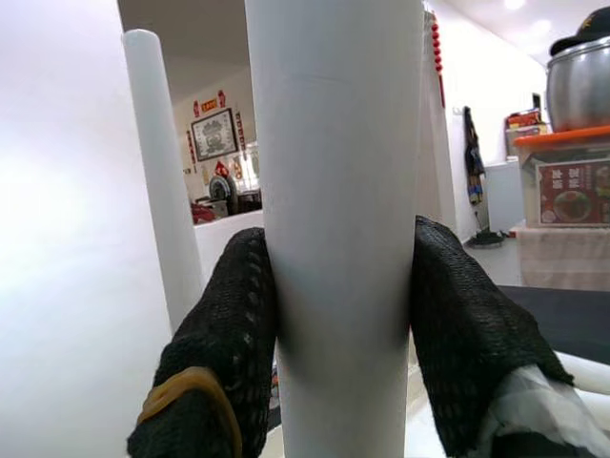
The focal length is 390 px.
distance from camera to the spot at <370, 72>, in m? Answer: Approximately 0.066 m.
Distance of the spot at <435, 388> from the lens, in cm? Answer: 6.8 cm, roughly.
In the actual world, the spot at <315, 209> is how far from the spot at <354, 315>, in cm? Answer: Roughly 2.3 cm.
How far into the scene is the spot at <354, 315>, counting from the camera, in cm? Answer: Maybe 7.7 cm.
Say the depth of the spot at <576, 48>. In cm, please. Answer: 103.6 cm or so.
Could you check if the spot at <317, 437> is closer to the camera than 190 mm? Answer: Yes.
